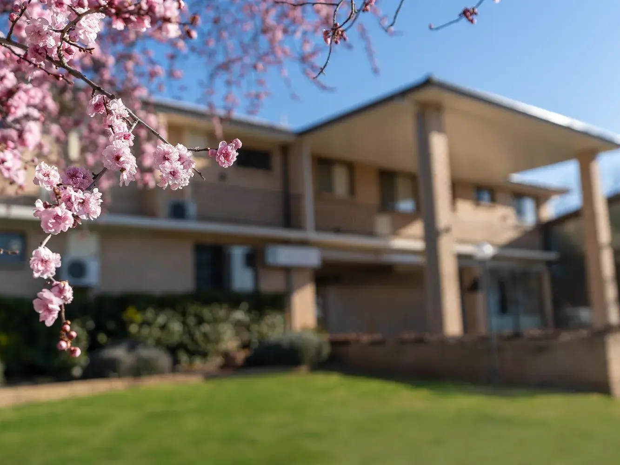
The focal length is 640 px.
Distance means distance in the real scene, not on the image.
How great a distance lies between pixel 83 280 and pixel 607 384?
10.4m

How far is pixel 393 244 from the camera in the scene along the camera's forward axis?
1967 cm

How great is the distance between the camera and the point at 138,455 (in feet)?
20.6

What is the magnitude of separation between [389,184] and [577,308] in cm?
1018

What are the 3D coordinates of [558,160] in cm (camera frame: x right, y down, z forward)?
(766, -222, 1977)

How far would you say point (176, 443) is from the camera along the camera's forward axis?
265 inches

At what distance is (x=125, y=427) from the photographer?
759 centimetres

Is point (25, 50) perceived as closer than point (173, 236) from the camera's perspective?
Yes

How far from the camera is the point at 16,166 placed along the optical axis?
457cm

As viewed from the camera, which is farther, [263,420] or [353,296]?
[353,296]

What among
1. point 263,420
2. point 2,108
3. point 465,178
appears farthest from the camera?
point 465,178

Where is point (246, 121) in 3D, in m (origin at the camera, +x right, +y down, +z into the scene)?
(-1.70, -2.97, 17.20)

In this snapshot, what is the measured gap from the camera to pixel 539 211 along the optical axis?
88.6 feet

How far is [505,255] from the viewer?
23.7 meters

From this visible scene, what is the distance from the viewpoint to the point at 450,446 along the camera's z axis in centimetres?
655

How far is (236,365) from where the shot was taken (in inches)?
585

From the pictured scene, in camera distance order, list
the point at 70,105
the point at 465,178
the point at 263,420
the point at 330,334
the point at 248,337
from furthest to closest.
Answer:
the point at 465,178 > the point at 330,334 > the point at 248,337 > the point at 70,105 > the point at 263,420

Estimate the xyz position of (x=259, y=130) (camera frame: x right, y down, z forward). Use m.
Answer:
(-1.36, -2.73, 17.35)

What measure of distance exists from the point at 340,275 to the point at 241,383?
11.6 metres

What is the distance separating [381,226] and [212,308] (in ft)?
22.4

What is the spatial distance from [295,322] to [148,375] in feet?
20.0

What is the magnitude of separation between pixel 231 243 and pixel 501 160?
9022 mm

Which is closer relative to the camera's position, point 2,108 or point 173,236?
point 2,108
